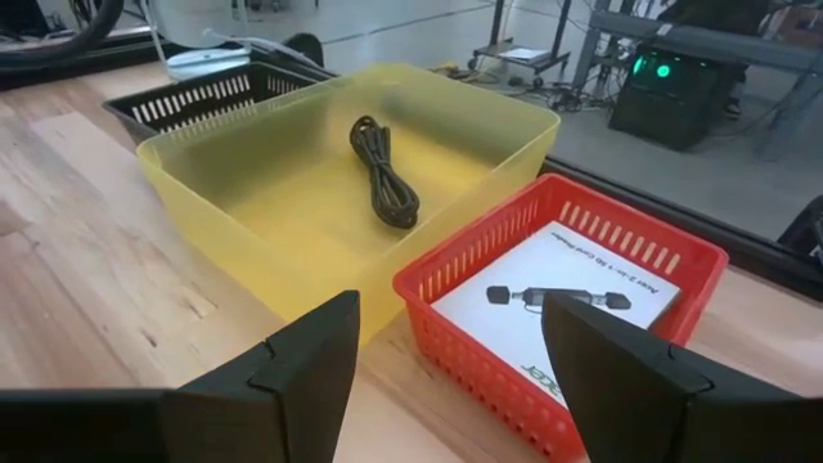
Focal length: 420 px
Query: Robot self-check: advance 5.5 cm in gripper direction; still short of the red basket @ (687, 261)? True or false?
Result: True
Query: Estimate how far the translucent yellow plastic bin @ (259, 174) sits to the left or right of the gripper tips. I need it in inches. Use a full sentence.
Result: Lining my fingers up with the translucent yellow plastic bin @ (259, 174) takes a sideways move of 5.4 in to the left.
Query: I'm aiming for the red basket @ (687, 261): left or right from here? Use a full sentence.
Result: The red basket @ (687, 261) lies to the gripper's right.
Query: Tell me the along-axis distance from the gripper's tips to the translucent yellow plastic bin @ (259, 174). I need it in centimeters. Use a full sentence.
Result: For the fingertips to be even with the translucent yellow plastic bin @ (259, 174), the arm must advance 24.0 cm.
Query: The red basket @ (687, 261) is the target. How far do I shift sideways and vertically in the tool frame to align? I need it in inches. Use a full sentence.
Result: To line the gripper up with the red basket @ (687, 261) in its own frame, it should move 5.8 in to the right and 1.7 in down.
